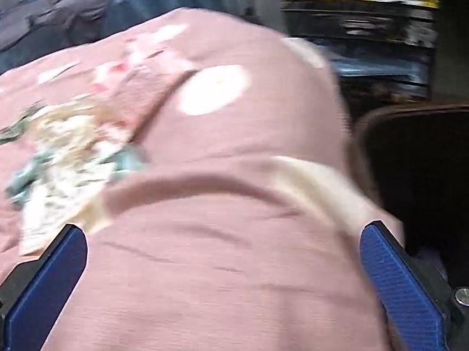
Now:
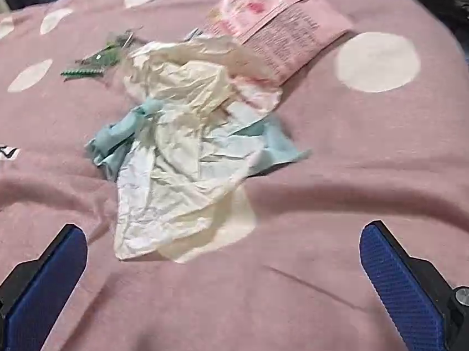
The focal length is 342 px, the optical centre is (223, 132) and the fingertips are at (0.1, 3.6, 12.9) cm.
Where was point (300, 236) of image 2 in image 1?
[127, 222]
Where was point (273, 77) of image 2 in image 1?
[132, 118]
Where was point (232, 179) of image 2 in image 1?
[93, 193]
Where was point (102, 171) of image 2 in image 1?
[17, 205]
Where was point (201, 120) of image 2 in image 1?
[76, 157]
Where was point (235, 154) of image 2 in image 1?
[99, 177]
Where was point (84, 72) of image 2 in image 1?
[6, 138]
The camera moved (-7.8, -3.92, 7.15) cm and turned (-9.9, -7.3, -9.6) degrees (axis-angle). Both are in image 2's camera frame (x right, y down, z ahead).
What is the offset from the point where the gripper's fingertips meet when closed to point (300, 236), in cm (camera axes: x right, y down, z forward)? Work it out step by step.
Match in image 1: (127, 222)
Lens distortion: too large to triangulate
Depth ~ 15.8 cm
Right of the camera ~ 3.7 cm
Down from the camera ~ 5.1 cm
Offset = (right, down, depth) - fingertips = (3.7, 5.1, 15.8) - (0.1, 3.6, 12.9) = (3.6, 1.5, 2.9) cm
Between the fingers? no
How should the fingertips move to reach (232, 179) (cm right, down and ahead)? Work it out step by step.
Match in image 1: (93, 193)
Lens distortion: too large to triangulate
Depth ~ 19.8 cm
Right of the camera = (x - centre x) * depth / focal length = (232 - 223) * 19.8 / 342 = 0.5 cm
Down from the camera = (y - centre y) * depth / focal length = (179 - 132) * 19.8 / 342 = 2.7 cm
Offset = (right, down, depth) - fingertips = (0.5, 2.7, 19.8) - (0.1, 3.6, 12.9) = (0.4, -0.9, 6.9) cm
Between the fingers? no
